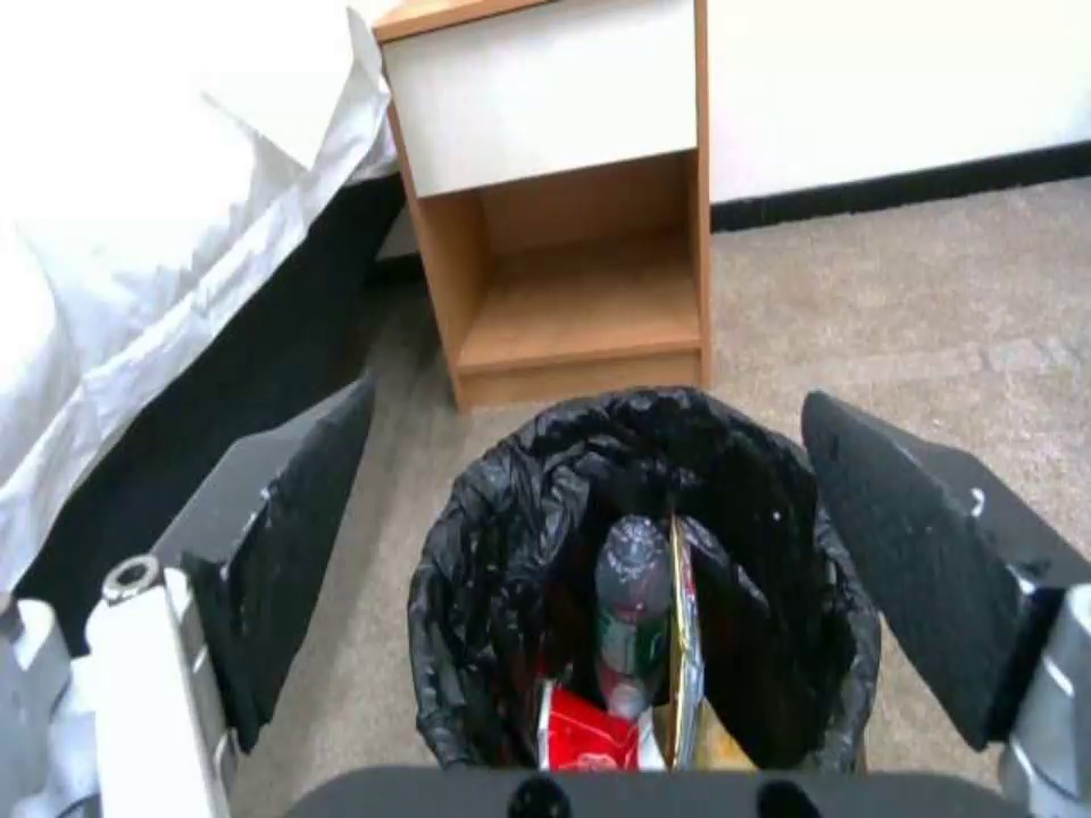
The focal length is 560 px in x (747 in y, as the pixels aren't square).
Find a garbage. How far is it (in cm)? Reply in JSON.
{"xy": [631, 669], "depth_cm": 42.0}
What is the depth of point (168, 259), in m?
0.38
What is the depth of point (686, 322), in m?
0.82
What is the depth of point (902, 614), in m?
0.10
